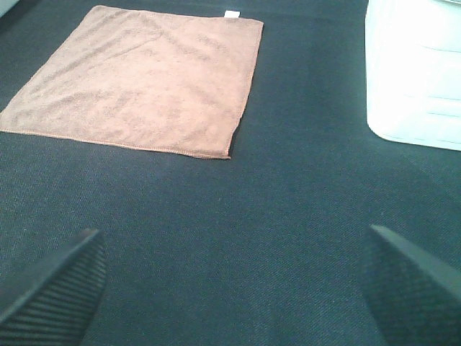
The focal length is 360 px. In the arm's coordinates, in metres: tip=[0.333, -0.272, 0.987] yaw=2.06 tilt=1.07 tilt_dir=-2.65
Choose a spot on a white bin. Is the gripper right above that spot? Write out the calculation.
White bin: pixel (414, 72)
Spot straight below the gripper: below the picture
Gap right in the picture ≈ 0.193 m
Gap up in the picture ≈ 0.252 m
Picture right, in the arm's axes = (cos(yaw), sin(yaw)) = (cos(2.06), sin(2.06)) = (-0.470, 0.883)
Picture up, in the arm's axes = (-sin(yaw), cos(yaw)) = (-0.883, -0.470)
Move = gap right * picture right + gap up * picture up = 0.193 * (-0.470, 0.883) + 0.252 * (-0.883, -0.470) = (-0.313, 0.052) m
Target = tip + move = (0.333, -0.272) + (-0.313, 0.052) = (0.020, -0.220) m
Distance to move = sqrt((-0.313)^2 + 0.052^2) = 0.317 m
Lined up (within 0.02 m)? 0.317 >= 0.02, so no
